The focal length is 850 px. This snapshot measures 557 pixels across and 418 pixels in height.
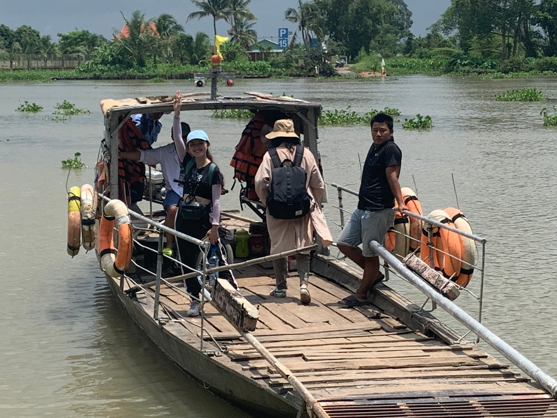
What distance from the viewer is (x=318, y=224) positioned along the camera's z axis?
7.45 m

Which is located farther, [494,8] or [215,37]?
[494,8]

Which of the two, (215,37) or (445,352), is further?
(215,37)

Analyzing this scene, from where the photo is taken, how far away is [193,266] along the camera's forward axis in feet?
23.3

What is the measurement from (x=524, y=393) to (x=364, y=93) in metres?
44.3

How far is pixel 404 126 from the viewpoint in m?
27.0

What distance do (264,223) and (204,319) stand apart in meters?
2.41

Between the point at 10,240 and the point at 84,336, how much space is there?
4.44m

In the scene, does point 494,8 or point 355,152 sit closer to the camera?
point 355,152

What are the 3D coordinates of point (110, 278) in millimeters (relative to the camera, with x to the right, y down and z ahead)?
(-1675, 695, 8523)

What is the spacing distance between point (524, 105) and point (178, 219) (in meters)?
30.2

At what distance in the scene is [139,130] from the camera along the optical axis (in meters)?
9.23

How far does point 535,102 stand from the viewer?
36.2 metres

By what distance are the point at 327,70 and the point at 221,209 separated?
65.0m

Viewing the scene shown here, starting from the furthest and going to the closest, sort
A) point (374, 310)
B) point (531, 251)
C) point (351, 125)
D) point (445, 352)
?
point (351, 125), point (531, 251), point (374, 310), point (445, 352)

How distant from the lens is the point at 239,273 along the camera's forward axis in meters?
8.59

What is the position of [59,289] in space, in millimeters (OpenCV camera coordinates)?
(-2590, 945, 10078)

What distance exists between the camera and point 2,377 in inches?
293

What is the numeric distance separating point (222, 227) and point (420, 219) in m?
2.59

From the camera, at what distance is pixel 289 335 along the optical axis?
6.41m

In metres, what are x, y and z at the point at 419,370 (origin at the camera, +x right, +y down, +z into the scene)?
(0.92, 1.06, 5.58)

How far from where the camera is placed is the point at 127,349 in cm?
802

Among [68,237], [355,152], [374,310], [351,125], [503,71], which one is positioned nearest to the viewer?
[374,310]
